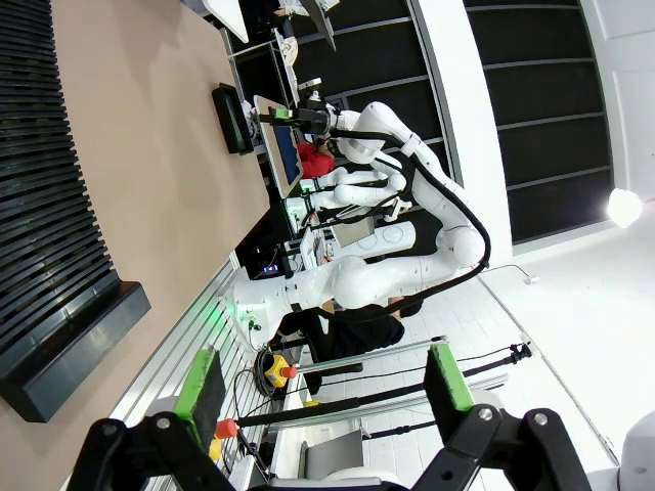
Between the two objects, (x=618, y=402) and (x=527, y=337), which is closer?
(x=618, y=402)

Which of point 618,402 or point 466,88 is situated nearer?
point 618,402

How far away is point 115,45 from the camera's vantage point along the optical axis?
405mm

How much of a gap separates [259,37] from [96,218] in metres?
4.565

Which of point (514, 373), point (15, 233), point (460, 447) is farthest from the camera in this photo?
point (514, 373)

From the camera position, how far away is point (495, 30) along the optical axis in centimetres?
406.7

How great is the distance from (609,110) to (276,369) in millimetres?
6082

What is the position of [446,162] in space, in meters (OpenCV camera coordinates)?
(1.644, -1.221, 4.816)

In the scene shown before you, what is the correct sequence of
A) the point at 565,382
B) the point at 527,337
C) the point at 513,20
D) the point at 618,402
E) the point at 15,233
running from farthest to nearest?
the point at 513,20 > the point at 527,337 > the point at 565,382 > the point at 618,402 > the point at 15,233

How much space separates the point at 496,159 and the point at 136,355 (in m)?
4.986

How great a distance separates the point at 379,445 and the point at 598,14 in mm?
6294

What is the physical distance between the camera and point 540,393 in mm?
2696

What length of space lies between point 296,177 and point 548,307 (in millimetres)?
3241

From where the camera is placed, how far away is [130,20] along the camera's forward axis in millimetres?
448

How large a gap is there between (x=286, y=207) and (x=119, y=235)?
163.8cm

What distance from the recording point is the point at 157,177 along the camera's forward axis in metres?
0.490

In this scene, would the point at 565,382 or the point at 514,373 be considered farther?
the point at 514,373

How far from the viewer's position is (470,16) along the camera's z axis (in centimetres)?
402.6

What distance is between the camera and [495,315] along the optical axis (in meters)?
3.974

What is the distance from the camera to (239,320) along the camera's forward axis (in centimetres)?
97.5

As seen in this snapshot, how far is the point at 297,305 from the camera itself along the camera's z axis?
104.5cm

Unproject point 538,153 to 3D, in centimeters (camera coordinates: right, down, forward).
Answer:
(307.7, -141.1, 465.3)

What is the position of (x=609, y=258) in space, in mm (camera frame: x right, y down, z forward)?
(3969, 102, 4141)
